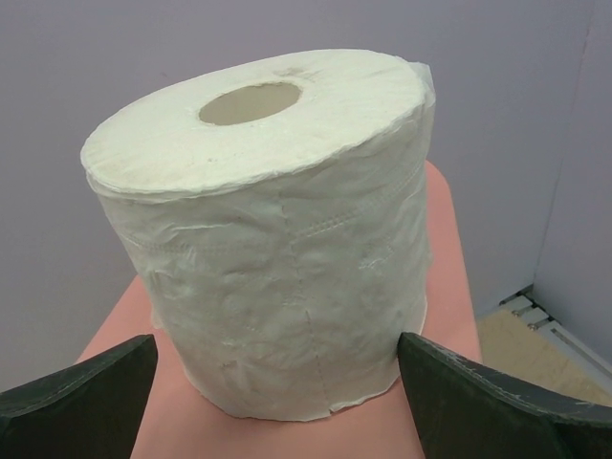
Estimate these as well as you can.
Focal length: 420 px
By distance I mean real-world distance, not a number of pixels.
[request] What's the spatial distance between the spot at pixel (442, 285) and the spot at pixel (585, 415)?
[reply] 5.0in.
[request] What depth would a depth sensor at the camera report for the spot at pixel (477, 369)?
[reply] 4.0in.
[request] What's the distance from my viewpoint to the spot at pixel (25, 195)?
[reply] 12.0in.
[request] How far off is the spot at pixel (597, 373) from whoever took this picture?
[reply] 21.4in.
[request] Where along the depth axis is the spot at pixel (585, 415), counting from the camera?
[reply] 2.7in.
